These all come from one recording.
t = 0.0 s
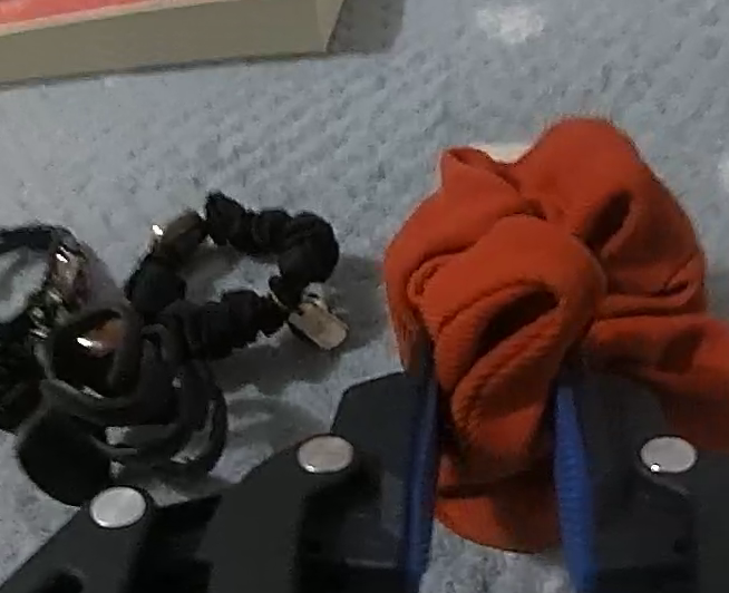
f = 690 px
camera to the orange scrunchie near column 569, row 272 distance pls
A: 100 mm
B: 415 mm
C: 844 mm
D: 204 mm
A: 100 mm
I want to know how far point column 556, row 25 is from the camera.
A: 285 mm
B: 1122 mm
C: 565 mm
A: 285 mm
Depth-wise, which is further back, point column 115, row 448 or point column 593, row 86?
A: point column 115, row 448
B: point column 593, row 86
B: point column 593, row 86
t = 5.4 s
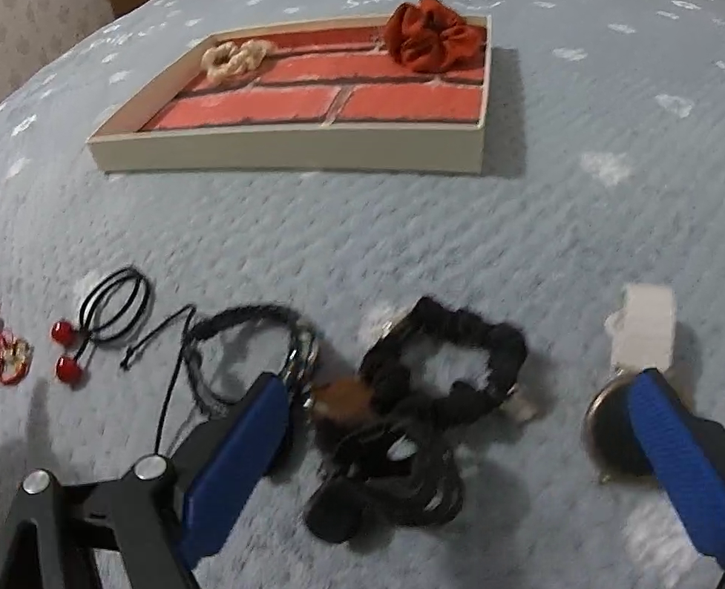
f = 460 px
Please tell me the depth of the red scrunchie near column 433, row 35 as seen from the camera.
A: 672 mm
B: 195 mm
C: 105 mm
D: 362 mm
D: 362 mm
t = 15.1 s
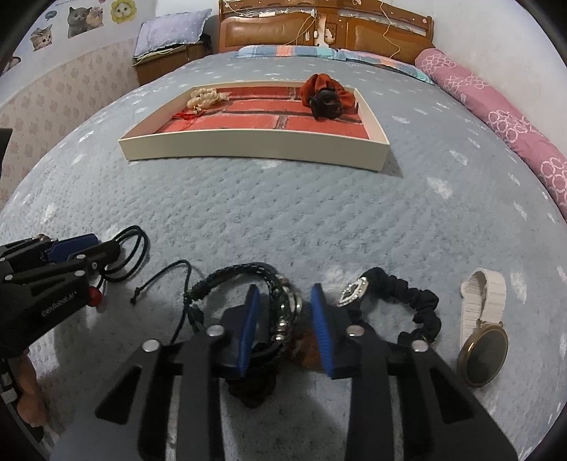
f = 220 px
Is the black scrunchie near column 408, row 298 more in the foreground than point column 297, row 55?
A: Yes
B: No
A: Yes
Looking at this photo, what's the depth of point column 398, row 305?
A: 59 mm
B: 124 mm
B: 124 mm
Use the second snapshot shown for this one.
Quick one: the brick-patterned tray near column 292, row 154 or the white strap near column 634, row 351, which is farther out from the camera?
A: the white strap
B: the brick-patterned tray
B: the brick-patterned tray
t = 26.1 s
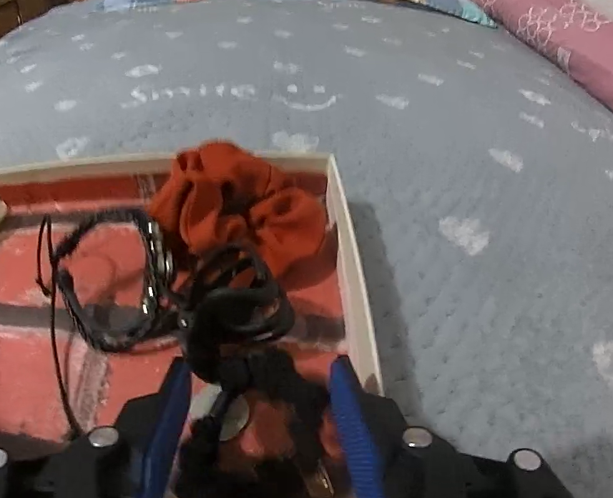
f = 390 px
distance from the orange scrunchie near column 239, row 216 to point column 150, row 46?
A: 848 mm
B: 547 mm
B: 547 mm
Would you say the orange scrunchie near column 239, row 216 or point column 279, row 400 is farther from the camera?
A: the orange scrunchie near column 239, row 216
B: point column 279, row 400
A: the orange scrunchie near column 239, row 216
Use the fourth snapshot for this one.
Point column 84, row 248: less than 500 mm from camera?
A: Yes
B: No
A: Yes
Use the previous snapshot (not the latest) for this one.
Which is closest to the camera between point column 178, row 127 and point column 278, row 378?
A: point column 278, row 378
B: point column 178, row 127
A: point column 278, row 378
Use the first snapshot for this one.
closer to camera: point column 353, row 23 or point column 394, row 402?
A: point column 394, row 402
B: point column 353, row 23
A: point column 394, row 402
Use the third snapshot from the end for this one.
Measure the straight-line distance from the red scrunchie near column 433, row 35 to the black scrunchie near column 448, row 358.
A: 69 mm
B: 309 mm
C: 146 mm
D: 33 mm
B: 309 mm
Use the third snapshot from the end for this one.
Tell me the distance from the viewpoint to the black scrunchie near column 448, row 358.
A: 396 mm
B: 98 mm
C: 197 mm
C: 197 mm
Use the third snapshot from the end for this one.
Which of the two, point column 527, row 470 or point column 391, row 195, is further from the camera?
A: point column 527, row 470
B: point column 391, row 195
B: point column 391, row 195
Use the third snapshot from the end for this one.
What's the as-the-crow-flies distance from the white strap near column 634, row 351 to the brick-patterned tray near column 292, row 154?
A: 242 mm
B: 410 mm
A: 242 mm
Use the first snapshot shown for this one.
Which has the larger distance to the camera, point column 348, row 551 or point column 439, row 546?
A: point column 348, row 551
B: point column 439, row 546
B: point column 439, row 546
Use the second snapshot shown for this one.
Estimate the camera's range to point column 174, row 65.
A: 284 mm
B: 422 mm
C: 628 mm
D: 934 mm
B: 422 mm
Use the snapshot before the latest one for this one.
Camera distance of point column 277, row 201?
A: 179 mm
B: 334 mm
A: 179 mm
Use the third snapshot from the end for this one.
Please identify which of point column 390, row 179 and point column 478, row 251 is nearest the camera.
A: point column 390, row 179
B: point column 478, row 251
B: point column 478, row 251
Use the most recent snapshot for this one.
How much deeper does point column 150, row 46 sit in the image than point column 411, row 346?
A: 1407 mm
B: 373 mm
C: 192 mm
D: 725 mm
B: 373 mm
